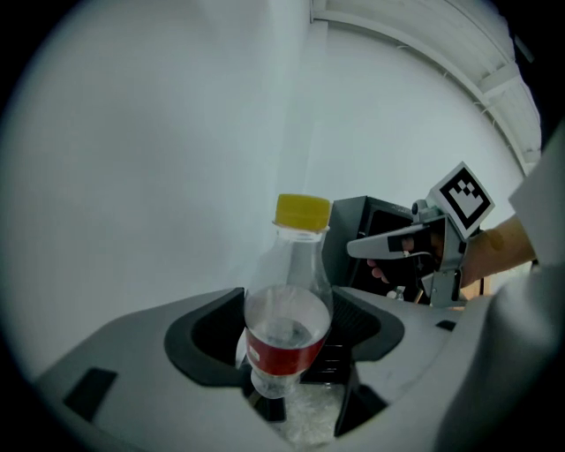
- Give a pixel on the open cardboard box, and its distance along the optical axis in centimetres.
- Not in this picture.
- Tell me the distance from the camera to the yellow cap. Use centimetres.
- About 6.1 centimeters.
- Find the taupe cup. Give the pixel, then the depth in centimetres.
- Not in this picture.
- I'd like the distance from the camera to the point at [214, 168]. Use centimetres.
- About 22.9 centimeters.
